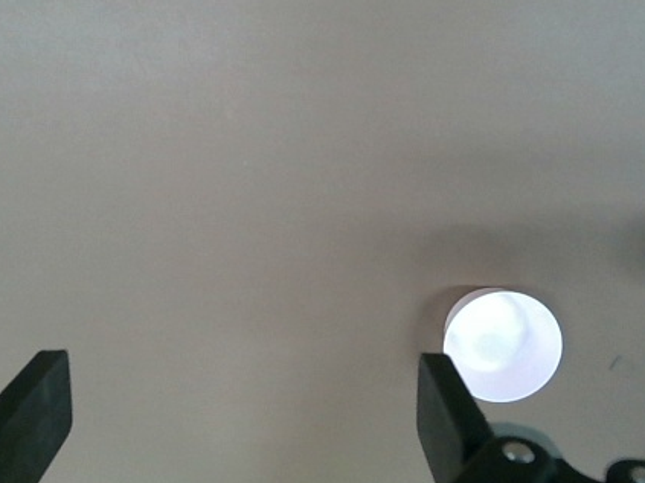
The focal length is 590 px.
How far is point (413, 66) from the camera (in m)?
0.60
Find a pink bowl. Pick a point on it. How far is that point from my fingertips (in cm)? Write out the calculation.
Where the fingertips would meet: at (243, 388), depth ≈ 16.4 cm
Pink bowl: at (503, 345), depth ≈ 63.3 cm
Forward = object depth - fingertip depth = 63.3 - 16.4 = 46.9 cm
Right of the fingertips ≈ 25.0 cm
Down from the fingertips ≈ 13.2 cm
Straight-line distance = sqrt(forward^2 + right^2 + down^2) = sqrt(46.9^2 + 25.0^2 + 13.2^2) = 54.8 cm
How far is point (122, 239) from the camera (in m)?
0.64
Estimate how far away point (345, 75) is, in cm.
60.5
